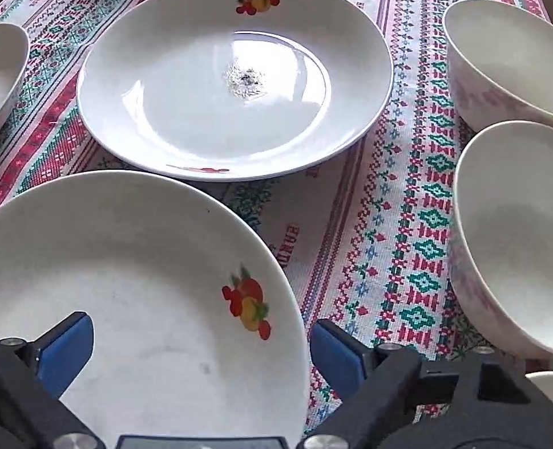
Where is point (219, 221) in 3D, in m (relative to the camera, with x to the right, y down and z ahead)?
(-0.022, -0.001, 0.162)

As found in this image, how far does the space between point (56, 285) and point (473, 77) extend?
224 millimetres

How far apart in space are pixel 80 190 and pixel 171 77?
0.415ft

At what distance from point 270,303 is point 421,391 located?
8.0cm

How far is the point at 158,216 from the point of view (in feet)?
0.551

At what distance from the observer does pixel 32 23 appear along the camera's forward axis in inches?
12.46

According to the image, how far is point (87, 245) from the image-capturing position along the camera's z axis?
0.171m

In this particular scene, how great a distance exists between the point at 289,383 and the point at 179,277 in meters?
0.074

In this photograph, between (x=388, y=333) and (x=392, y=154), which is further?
(x=392, y=154)

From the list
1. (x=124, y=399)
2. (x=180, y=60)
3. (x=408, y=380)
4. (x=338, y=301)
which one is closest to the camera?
(x=408, y=380)

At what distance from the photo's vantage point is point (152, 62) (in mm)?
261

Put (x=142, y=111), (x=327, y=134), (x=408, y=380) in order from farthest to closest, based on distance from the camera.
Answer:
(x=142, y=111) > (x=327, y=134) > (x=408, y=380)

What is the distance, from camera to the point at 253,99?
24.6 cm

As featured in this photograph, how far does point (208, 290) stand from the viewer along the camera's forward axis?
0.178 meters

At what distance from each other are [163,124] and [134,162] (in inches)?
3.00

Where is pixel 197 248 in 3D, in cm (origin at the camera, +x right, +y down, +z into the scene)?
(-3.2, 1.0, 17.2)

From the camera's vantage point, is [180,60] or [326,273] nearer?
[326,273]

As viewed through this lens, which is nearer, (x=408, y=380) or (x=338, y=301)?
(x=408, y=380)

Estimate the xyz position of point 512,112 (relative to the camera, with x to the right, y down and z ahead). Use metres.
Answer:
(0.120, -0.054, 0.183)

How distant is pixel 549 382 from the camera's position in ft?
0.375

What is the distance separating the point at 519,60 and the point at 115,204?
26.1 centimetres

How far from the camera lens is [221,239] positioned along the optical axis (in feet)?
0.545

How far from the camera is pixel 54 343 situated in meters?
0.096
